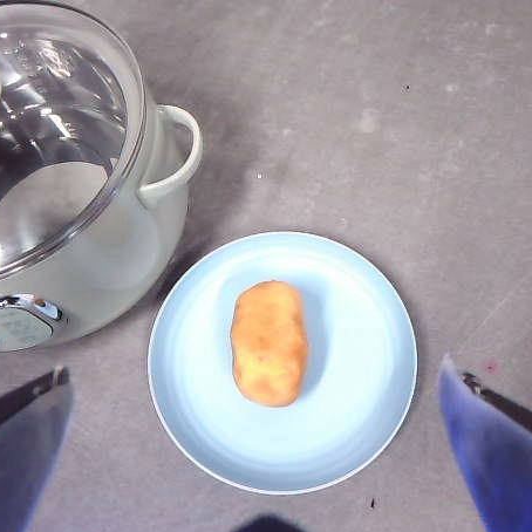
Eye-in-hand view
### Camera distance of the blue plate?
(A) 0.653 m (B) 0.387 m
B

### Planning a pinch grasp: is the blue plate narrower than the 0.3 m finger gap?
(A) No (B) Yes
B

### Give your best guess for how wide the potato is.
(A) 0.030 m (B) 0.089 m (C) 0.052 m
C

